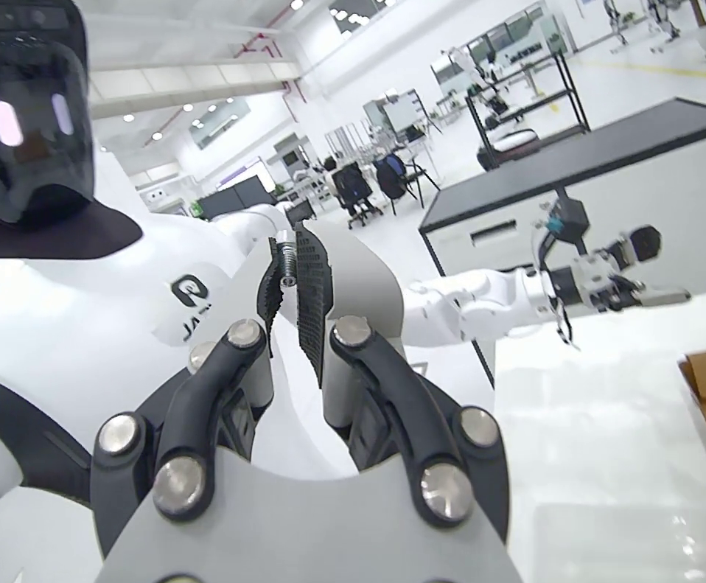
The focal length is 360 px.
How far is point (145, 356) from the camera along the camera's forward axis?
0.28 metres

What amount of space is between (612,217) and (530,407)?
1.592ft

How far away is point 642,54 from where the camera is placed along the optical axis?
11.389ft

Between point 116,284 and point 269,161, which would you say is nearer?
point 116,284

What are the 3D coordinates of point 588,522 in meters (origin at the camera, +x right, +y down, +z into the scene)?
(0.285, 0.283, 0.464)

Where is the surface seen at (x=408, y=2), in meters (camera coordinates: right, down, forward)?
(0.826, -4.246, 4.753)

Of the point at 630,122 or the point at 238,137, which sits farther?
the point at 238,137

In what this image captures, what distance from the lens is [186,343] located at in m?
0.30

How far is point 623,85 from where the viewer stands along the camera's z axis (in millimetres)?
3551

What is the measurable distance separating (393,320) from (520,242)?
89.0cm

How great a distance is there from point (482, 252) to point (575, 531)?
0.62 m

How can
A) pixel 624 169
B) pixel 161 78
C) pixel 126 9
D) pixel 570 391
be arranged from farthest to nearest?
1. pixel 161 78
2. pixel 126 9
3. pixel 624 169
4. pixel 570 391

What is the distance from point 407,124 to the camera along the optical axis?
4859 millimetres

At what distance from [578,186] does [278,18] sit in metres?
6.66

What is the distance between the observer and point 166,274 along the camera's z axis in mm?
319

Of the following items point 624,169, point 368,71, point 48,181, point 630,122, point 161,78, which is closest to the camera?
point 48,181

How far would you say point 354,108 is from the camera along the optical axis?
578.9 centimetres

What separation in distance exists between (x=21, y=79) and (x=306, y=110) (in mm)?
6653

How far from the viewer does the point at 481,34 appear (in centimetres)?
455.7

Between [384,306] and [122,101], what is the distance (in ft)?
18.50

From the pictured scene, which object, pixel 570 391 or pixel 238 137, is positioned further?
pixel 238 137

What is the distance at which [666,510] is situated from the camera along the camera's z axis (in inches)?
17.09

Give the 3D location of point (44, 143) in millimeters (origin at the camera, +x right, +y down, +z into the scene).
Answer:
(-284, -133, 276)
